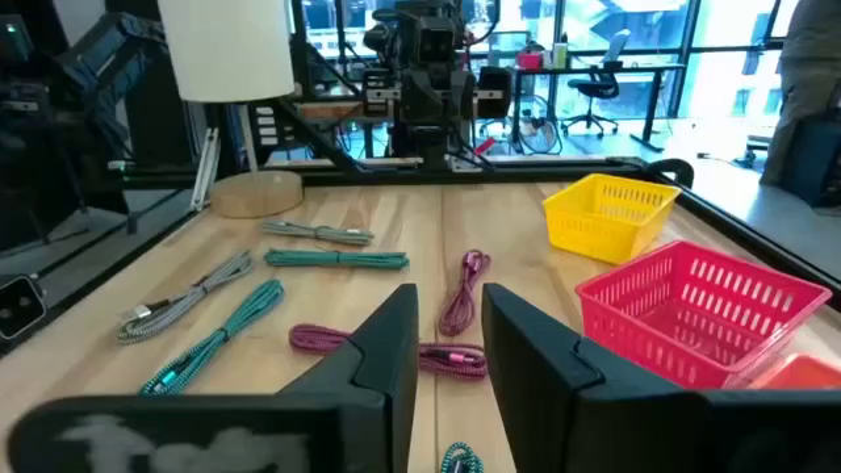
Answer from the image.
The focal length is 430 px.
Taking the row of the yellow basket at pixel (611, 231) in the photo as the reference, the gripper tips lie below it.
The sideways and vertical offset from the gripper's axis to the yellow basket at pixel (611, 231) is 19.6 cm to the right and 10.2 cm down.
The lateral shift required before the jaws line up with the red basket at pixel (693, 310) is 23.4 cm to the right.
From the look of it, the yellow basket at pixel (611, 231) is 45.7 cm from the camera.
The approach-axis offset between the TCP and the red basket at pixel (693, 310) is 23.4 cm.
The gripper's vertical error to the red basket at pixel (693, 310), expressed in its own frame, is 14.0 cm down.
